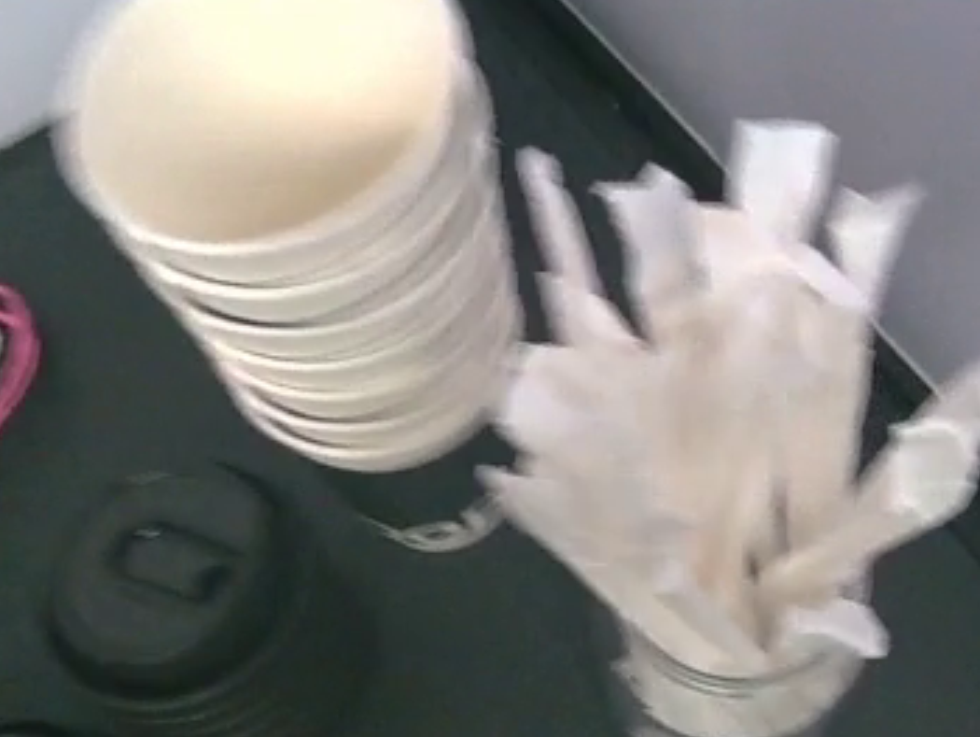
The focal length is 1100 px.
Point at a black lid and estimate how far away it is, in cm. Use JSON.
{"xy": [166, 589], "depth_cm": 33.1}
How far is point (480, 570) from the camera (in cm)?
41.0
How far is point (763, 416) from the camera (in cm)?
18.8
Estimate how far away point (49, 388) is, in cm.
46.8
